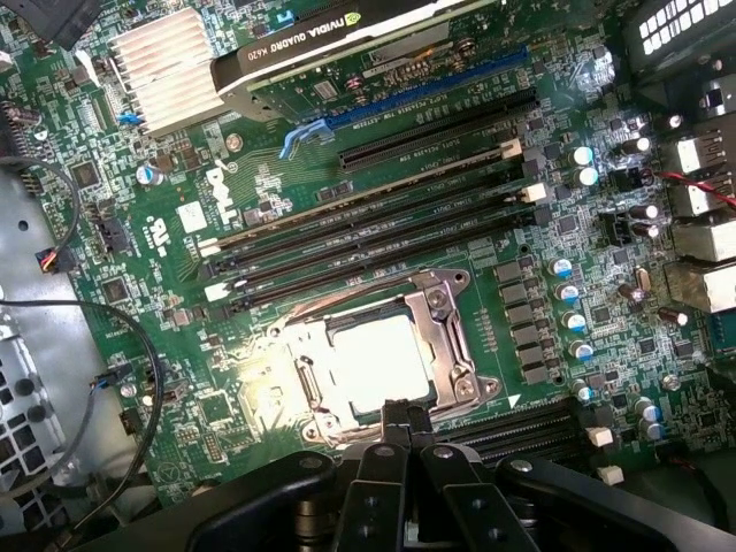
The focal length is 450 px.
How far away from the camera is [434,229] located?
0.687ft

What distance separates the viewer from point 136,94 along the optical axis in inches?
8.04

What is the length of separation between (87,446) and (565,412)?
0.265 meters

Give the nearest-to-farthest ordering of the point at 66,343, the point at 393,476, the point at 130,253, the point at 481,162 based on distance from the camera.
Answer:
the point at 393,476
the point at 481,162
the point at 130,253
the point at 66,343

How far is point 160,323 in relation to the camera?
0.758 ft

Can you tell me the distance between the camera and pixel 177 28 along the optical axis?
7.74 inches

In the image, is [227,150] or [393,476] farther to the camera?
[227,150]

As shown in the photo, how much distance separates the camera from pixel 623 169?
0.633ft

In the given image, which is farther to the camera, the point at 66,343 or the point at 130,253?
the point at 66,343

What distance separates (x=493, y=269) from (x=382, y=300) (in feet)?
0.177

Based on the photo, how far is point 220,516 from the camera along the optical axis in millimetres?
80

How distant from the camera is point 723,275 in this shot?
0.175m

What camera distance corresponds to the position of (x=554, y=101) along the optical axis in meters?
0.197

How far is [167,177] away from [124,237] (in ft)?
0.123

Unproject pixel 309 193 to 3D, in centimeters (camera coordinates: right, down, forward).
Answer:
(-2.7, -4.1, 21.3)

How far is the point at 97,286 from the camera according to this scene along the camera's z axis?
23.1cm

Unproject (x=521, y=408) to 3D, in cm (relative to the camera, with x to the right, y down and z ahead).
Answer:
(7.5, 6.3, 22.1)

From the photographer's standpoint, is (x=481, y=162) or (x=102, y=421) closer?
(x=481, y=162)

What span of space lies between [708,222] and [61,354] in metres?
0.327

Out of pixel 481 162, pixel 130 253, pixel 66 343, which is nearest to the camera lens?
pixel 481 162

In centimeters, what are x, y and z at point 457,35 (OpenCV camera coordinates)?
(2.9, -7.9, 14.4)

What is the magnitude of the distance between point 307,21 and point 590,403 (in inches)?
8.00

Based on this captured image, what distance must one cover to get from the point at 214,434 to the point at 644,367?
21.8 centimetres
